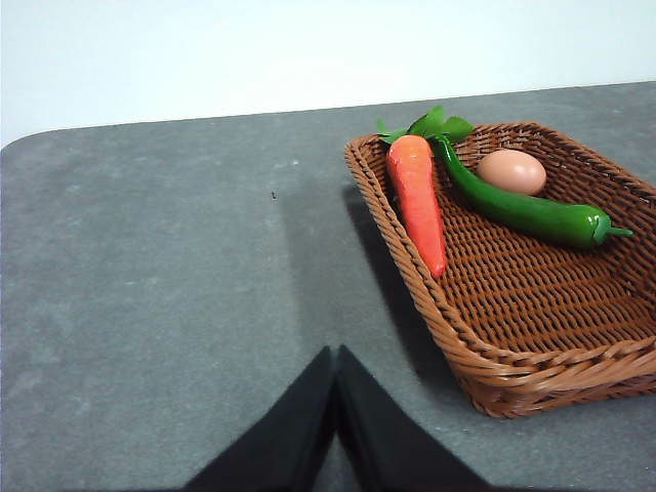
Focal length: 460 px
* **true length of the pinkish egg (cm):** 5.9
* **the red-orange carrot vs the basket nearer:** basket
